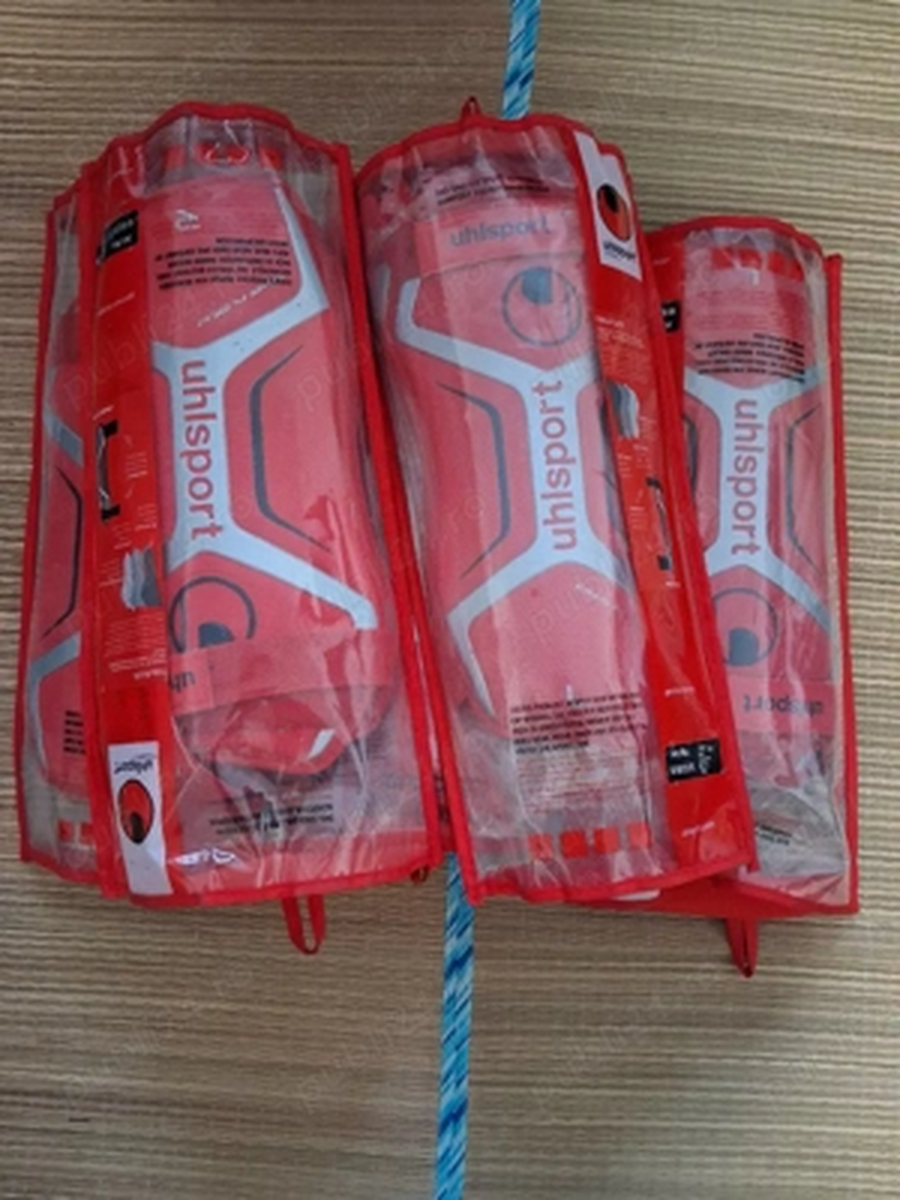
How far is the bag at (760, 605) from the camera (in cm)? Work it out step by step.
Edges: (738, 215), (810, 911)
True size ≈ 31.7 cm
Apparent size = √((810 - 738)² + (911 - 215)²) = 700 px
Focal length ≈ 940 px
Distance from the camera = focal length × true size / apparent size = 940 × 31.7 / 700 = 42.6 cm
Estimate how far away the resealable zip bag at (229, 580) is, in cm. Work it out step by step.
Edges: (208, 104), (307, 954)
True size ≈ 38.1 cm
Apparent size = √((307 - 208)² + (954 - 104)²) = 856 px
Distance from the camera = focal length × true size / apparent size = 940 × 38.1 / 856 = 41.8 cm
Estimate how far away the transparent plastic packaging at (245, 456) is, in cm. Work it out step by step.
Edges: (167, 114), (260, 900)
True size ≈ 35.2 cm
Apparent size = √((260 - 167)² + (900 - 114)²) = 791 px
Distance from the camera = focal length × true size / apparent size = 940 × 35.2 / 791 = 41.8 cm
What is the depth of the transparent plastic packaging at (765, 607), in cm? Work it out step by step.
Edges: (738, 218), (830, 909)
True size ≈ 31.6 cm
Apparent size = √((830 - 738)² + (909 - 218)²) = 697 px
Distance from the camera = focal length × true size / apparent size = 940 × 31.6 / 697 = 42.6 cm
